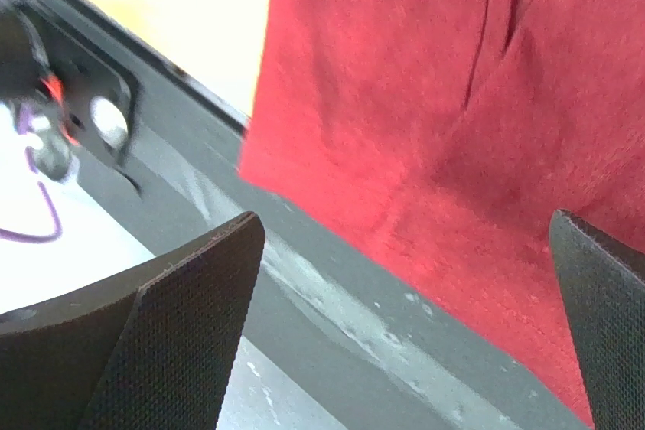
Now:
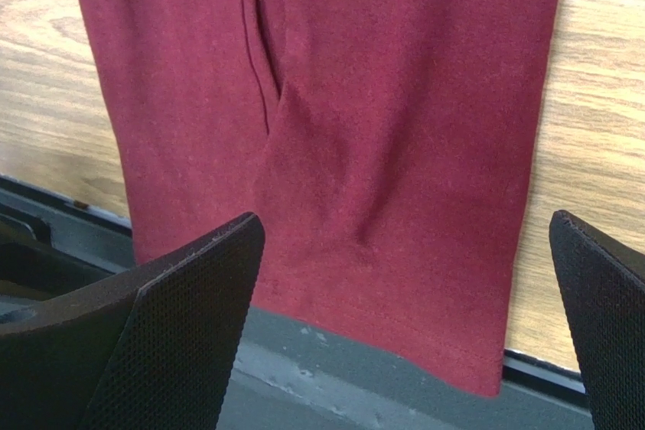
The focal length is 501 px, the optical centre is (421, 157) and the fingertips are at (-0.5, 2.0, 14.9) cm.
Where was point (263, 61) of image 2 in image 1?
out of view
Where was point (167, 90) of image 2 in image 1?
out of view
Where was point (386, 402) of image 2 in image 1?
[475, 399]
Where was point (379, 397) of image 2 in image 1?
[471, 391]
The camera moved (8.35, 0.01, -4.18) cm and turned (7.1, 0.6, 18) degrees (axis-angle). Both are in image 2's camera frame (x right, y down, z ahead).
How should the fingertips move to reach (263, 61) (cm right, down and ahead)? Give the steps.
Same point in image 1: out of view, so can't triangulate
Estimated depth ≈ 22.6 cm
Right of the camera = (x - centre x) × depth / focal length = (263 - 421) × 22.6 / 501 = -7.1 cm
Down from the camera = (y - centre y) × depth / focal length = (61 - 157) × 22.6 / 501 = -4.3 cm
From the fingertips = (right, down, depth) - fingertips = (-7.1, -4.3, 22.6) - (-0.5, 2.0, 14.9) = (-6.6, -6.3, 7.7) cm
Would the fingertips close on that exact spot? no
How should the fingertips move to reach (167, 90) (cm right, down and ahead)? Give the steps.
Same point in image 1: out of view, so can't triangulate
Estimated depth ≈ 25.5 cm
Right of the camera = (x - centre x) × depth / focal length = (167 - 421) × 25.5 / 501 = -12.9 cm
Down from the camera = (y - centre y) × depth / focal length = (90 - 157) × 25.5 / 501 = -3.4 cm
From the fingertips = (right, down, depth) - fingertips = (-12.9, -3.4, 25.5) - (-0.5, 2.0, 14.9) = (-12.4, -5.4, 10.6) cm
Would the fingertips close on that exact spot? no
